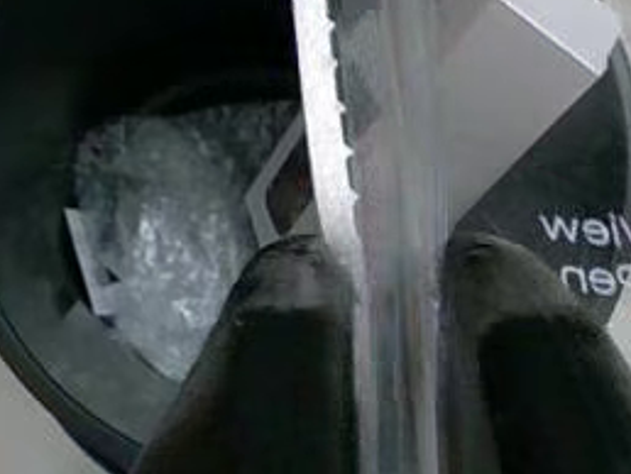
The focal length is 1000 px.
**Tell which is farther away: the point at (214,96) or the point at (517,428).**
The point at (214,96)

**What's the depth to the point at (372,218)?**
0.102 m

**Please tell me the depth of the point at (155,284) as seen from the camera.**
0.615 m

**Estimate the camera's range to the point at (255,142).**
0.636 m

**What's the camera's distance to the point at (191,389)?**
0.072 m

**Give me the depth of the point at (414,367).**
0.094 m

